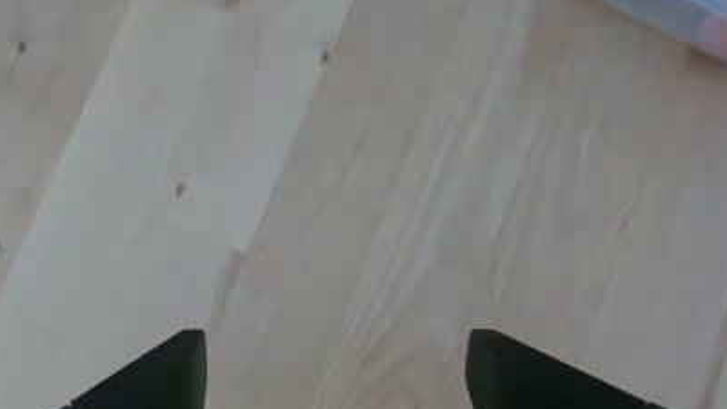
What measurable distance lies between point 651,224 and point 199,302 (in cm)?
18.7

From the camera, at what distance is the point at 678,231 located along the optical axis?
0.253 meters

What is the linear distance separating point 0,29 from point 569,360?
0.285 m

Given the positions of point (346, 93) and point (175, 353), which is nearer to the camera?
point (175, 353)

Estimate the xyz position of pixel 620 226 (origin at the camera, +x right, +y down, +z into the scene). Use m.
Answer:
(0.103, 0.010, 0.253)

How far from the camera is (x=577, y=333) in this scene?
0.243m

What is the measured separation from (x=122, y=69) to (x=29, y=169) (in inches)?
2.37

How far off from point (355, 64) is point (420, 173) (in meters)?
0.055

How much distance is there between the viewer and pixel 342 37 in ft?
0.865

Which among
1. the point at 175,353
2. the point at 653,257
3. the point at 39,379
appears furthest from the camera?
the point at 653,257

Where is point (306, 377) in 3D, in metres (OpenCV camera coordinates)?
(-0.023, 0.070, 0.233)

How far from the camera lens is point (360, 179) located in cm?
25.1

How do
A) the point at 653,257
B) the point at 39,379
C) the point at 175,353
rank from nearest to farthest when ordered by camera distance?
the point at 175,353 < the point at 39,379 < the point at 653,257

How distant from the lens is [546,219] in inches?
9.91

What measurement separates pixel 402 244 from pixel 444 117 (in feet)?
0.187

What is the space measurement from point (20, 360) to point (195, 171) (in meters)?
0.109

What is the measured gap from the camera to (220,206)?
0.245m

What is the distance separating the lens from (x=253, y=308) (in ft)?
0.779

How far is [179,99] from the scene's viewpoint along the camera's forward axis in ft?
0.834

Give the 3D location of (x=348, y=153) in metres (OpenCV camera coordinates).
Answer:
(-0.007, -0.021, 0.253)

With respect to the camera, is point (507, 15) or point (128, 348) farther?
point (507, 15)

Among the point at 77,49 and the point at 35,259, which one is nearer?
the point at 35,259

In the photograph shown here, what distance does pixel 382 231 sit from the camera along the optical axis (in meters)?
0.247
